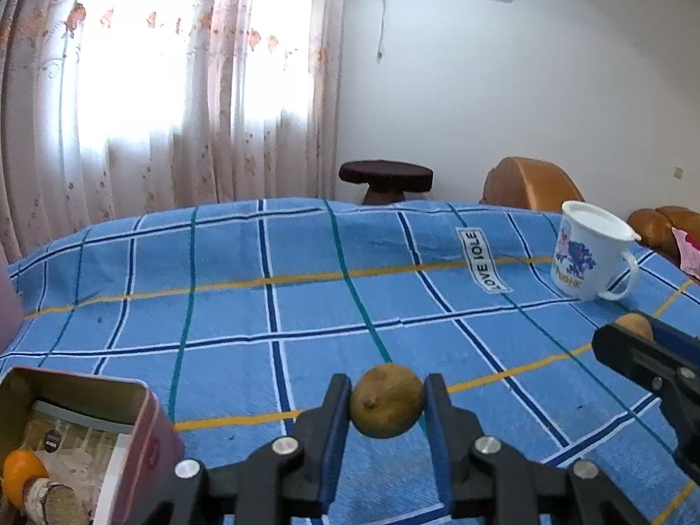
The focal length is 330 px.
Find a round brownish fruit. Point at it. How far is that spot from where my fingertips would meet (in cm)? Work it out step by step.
Where the fingertips would meet: pixel (386, 386), depth ≈ 13.1 cm
Round brownish fruit: pixel (387, 400), depth ≈ 10.4 cm
Ahead = object depth - fingertip depth = 10.4 - 13.1 = -2.7 cm
Right of the fingertips ≈ 0.1 cm
Down from the fingertips ≈ -0.2 cm
Straight-line distance = √(ahead² + right² + down²) = √((-2.7)² + 0.1² + (-0.2)²) = 2.7 cm
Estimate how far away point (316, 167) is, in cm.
204.7
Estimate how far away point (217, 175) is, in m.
1.195
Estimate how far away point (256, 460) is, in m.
0.070
